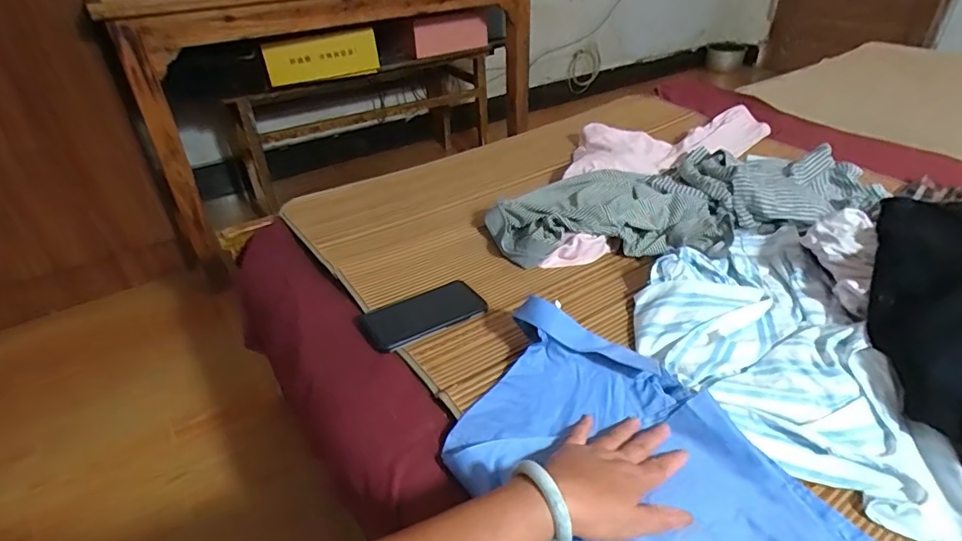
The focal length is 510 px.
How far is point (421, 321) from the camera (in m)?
0.683
